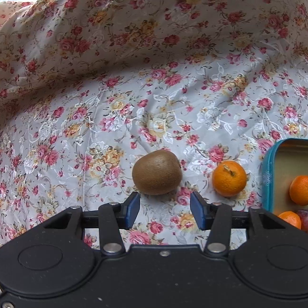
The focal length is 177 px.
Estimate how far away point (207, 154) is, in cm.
23.3
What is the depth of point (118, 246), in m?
0.060
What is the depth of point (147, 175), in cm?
19.1
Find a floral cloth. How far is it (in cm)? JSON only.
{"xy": [164, 83], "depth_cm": 27.1}
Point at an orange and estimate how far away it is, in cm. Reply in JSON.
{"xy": [229, 178], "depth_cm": 19.0}
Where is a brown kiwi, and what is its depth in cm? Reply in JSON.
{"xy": [156, 171], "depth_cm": 18.9}
